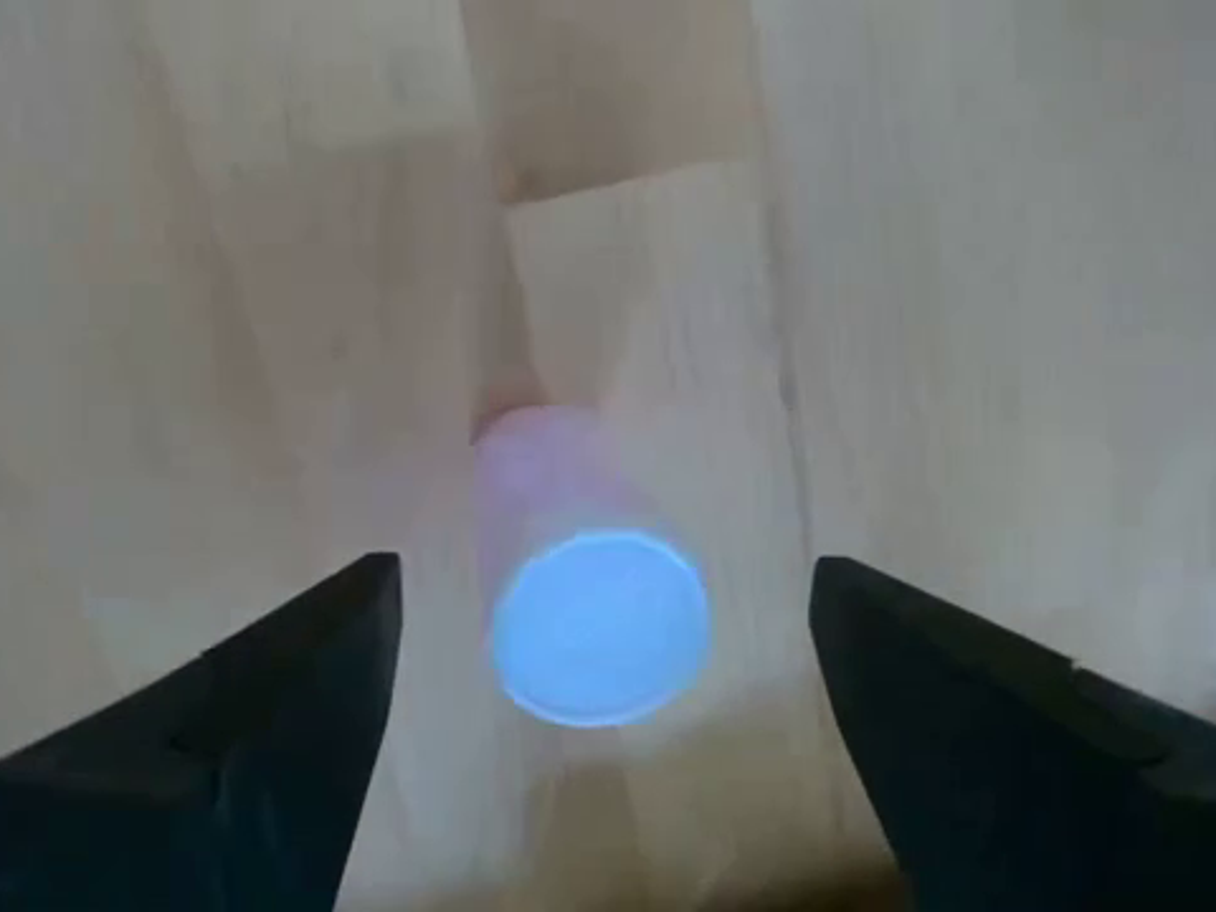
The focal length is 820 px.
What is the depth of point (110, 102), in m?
0.124
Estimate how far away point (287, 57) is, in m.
0.126
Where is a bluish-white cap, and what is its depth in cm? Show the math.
Pixel: (599, 629)
Opposite edges: (492, 628), (710, 628)
Size in pixels = 710 - 492 = 218 px
Real size ≈ 2.6 cm
Distance = focal length · real size / size in pixels = 820 · 2.6 / 218 = 9.8 cm
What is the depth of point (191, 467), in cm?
14.3
